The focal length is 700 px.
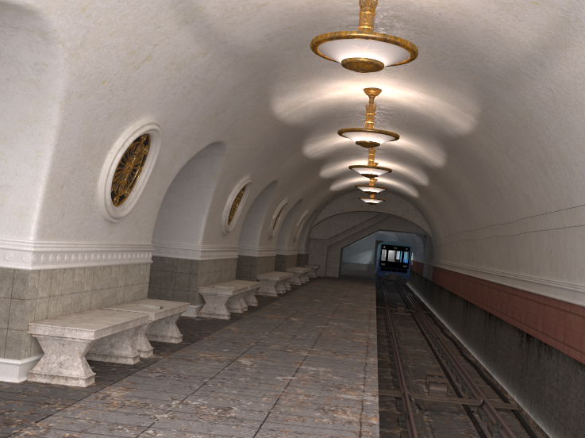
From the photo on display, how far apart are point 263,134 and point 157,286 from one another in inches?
126

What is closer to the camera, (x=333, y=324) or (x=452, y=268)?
(x=333, y=324)

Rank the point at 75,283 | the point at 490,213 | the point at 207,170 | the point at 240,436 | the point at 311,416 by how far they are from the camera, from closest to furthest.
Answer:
the point at 240,436, the point at 311,416, the point at 75,283, the point at 207,170, the point at 490,213

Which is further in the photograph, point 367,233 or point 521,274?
point 367,233

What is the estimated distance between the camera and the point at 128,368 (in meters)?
7.23

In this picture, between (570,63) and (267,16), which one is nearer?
(570,63)

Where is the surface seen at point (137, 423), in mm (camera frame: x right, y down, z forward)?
(-1133, 1497, 5244)

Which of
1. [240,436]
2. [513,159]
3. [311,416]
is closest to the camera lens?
[240,436]

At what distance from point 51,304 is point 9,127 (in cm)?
170

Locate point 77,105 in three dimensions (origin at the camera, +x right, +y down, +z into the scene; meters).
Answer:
(-1.88, -1.00, 6.21)

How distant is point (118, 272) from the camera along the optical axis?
840 cm

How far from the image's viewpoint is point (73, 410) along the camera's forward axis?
545 cm

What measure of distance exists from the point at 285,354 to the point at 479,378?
694cm

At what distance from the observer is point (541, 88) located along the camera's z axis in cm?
748

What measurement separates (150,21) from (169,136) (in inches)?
103

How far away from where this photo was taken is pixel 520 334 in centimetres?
1248

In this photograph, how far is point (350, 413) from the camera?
20.1 feet

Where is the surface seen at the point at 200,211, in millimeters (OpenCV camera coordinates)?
(-1586, -132, 12217)

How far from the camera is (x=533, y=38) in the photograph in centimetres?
659

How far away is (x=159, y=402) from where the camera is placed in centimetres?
592

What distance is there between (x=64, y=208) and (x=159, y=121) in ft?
5.92

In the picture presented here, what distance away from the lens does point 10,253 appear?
6.28 m

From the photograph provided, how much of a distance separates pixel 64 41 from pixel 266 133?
7043 mm
